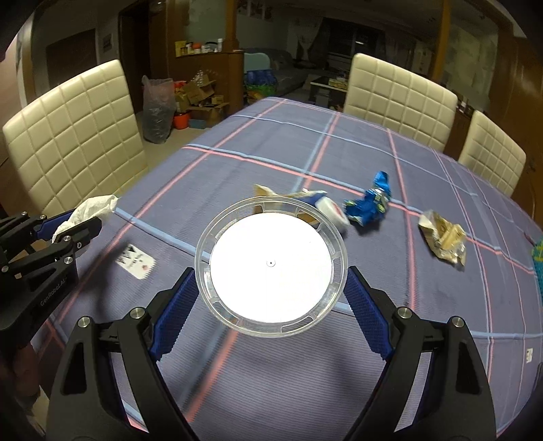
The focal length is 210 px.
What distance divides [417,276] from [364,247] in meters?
0.072

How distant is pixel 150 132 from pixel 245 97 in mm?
1243

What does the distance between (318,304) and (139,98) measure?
12.417 feet

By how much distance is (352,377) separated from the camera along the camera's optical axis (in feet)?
0.385

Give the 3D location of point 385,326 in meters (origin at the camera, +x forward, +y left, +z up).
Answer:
(0.065, -0.045, -0.042)

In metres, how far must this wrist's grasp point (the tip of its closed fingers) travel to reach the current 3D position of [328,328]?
0.072

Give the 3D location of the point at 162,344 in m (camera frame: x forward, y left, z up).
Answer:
(0.063, 0.042, -0.049)

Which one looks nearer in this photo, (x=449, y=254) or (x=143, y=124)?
(x=449, y=254)

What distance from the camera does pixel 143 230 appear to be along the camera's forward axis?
20.0cm

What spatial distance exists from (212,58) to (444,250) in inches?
98.40

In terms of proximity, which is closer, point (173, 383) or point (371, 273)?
point (173, 383)

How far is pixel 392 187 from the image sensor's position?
28.8 centimetres

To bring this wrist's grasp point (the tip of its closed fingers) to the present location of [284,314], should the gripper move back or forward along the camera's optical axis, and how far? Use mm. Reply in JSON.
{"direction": "back", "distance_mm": 25}

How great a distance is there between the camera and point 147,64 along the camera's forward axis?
215.8 cm

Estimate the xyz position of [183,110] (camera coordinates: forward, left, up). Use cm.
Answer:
(200.6, 99.4, 121.7)

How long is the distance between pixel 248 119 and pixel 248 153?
15.3cm

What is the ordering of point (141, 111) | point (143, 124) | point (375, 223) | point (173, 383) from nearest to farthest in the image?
point (173, 383) < point (375, 223) < point (143, 124) < point (141, 111)

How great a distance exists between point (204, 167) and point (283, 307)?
0.779 feet

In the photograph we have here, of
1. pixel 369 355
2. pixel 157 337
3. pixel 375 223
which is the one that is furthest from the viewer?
pixel 375 223

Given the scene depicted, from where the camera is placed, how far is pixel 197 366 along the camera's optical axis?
11.9 cm

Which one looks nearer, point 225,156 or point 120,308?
point 120,308

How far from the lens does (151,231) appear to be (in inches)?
7.88

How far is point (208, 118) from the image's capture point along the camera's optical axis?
2.063 m

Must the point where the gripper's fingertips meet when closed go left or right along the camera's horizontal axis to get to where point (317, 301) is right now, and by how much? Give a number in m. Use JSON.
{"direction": "right", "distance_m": 0.025}

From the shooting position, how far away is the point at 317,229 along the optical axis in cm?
13.5

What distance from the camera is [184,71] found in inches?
74.40

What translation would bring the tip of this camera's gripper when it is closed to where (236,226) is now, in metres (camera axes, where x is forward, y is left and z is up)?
(0.003, 0.023, 0.031)
